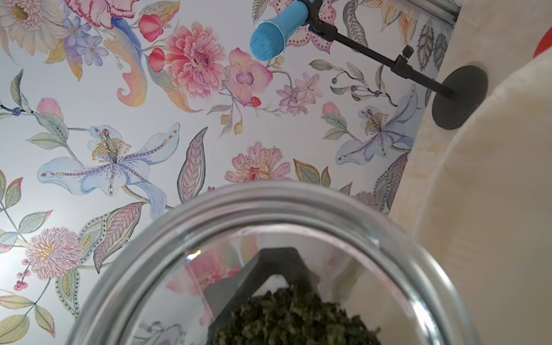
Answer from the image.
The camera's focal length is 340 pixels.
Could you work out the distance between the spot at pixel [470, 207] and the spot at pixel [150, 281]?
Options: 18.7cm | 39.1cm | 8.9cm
18.7cm
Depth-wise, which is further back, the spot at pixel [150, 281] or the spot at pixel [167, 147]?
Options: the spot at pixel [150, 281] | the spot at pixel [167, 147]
the spot at pixel [167, 147]
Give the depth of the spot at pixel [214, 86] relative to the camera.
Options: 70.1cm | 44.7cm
70.1cm
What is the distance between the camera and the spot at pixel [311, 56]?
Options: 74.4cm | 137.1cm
74.4cm
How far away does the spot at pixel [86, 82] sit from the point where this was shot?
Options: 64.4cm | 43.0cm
64.4cm
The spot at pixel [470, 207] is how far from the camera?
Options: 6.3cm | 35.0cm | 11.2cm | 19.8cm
19.8cm
